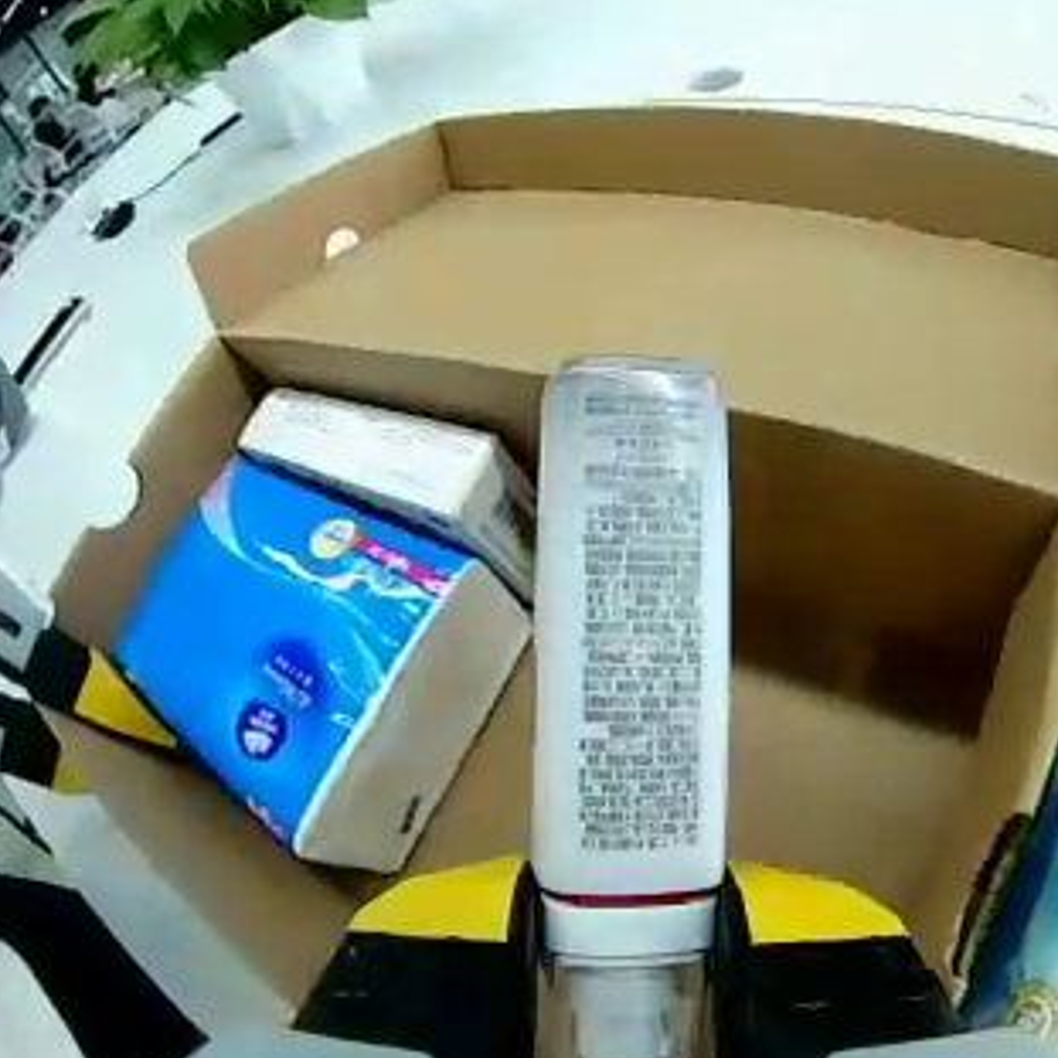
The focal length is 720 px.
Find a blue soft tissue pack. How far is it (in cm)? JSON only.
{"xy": [307, 665], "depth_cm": 18.8}
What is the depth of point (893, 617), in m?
0.192
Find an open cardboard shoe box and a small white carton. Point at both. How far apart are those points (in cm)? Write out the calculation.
Open cardboard shoe box: at (818, 365), depth ≈ 16.3 cm
Small white carton: at (392, 447), depth ≈ 21.4 cm
Offset across the image ≈ 11.7 cm
Depth offset = 21.4 − 16.3 = 5.1 cm
Straight-line distance = √(offset across the image² + depth offset²) = √(11.7² + 5.1²) = 12.8 cm
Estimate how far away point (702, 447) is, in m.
0.105
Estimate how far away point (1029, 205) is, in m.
0.201
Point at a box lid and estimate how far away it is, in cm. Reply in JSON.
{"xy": [767, 314], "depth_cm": 18.7}
